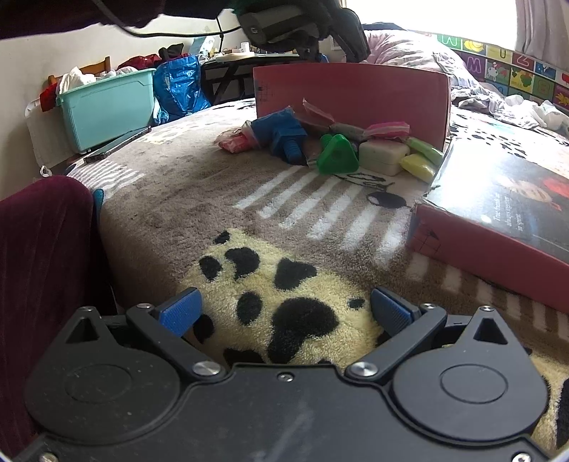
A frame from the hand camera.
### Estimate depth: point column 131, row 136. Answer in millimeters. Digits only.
466

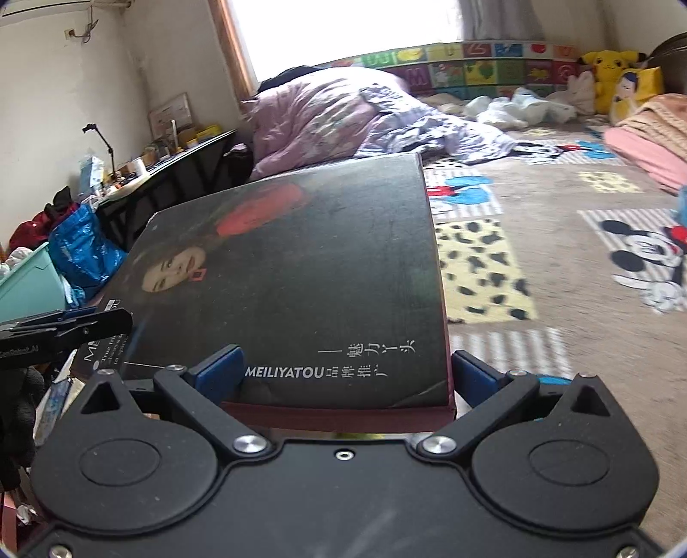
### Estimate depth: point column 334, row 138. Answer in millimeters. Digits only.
1103

